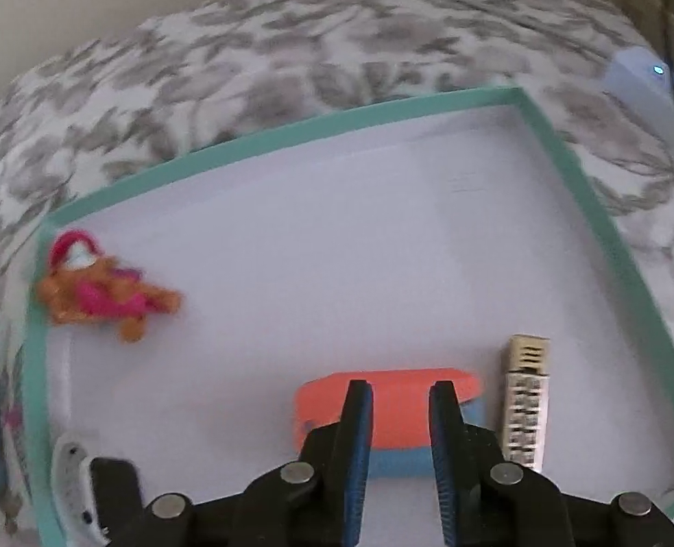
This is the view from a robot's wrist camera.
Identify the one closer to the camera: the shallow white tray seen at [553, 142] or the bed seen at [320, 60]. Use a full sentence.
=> Looking at the shallow white tray seen at [553, 142] and the bed seen at [320, 60], what sits nearer the lens is the shallow white tray.
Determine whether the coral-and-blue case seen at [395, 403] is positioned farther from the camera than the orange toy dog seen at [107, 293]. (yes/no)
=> No.
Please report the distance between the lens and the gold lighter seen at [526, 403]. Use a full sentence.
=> The camera is separated from the gold lighter seen at [526, 403] by 5.5 inches.
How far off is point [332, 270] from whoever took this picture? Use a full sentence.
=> Along the camera's viewing axis, point [332, 270] is 7.8 inches out.
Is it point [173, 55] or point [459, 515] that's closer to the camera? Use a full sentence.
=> Between point [173, 55] and point [459, 515], the lens is nearest to point [459, 515].
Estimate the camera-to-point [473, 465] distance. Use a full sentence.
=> The depth of point [473, 465] is 3.0 inches.
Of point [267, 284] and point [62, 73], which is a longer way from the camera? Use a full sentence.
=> Comparing point [267, 284] with point [62, 73], the object at greater depth is point [62, 73].
